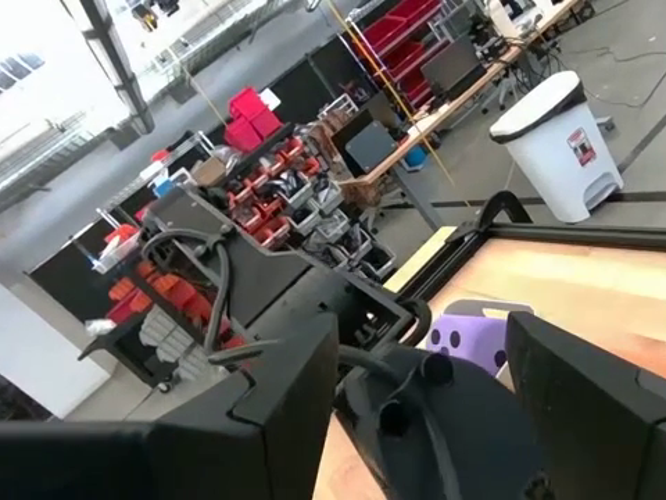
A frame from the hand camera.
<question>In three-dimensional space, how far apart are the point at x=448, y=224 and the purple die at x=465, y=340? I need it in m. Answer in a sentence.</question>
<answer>Taking depth into account, the point at x=448, y=224 and the purple die at x=465, y=340 are 2.74 m apart.</answer>
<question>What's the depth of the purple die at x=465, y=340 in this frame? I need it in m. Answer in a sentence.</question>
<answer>As far as I can tell, the purple die at x=465, y=340 is 0.42 m from the camera.</answer>
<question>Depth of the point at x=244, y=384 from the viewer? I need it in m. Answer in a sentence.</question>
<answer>The point at x=244, y=384 is at a depth of 0.07 m.</answer>
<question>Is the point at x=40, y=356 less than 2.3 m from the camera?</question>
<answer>no</answer>
